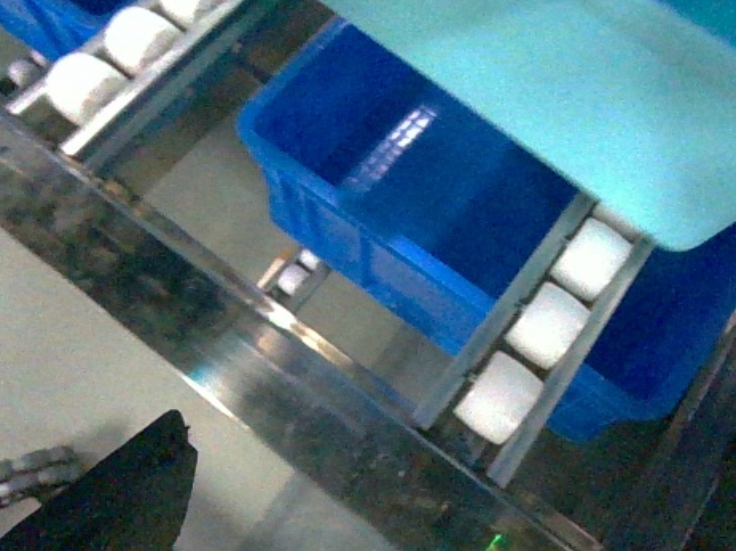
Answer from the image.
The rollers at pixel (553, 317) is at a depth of 25 cm.
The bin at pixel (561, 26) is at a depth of 20 cm.
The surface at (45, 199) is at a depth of 26 cm.
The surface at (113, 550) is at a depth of 8 cm.
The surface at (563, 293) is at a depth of 26 cm.
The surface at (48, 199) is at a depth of 25 cm.
